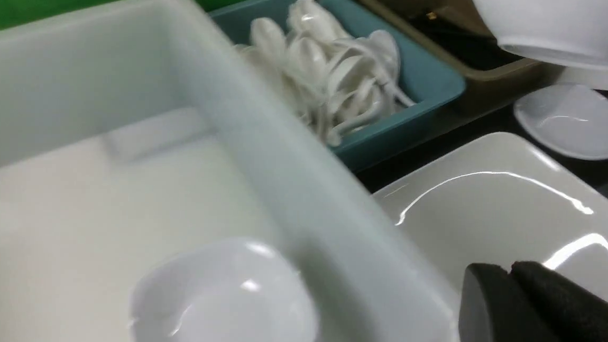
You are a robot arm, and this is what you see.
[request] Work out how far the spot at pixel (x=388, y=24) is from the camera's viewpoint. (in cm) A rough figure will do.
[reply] 60cm.
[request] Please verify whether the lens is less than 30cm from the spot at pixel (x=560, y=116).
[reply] No.
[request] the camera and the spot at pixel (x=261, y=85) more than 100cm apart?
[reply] No.
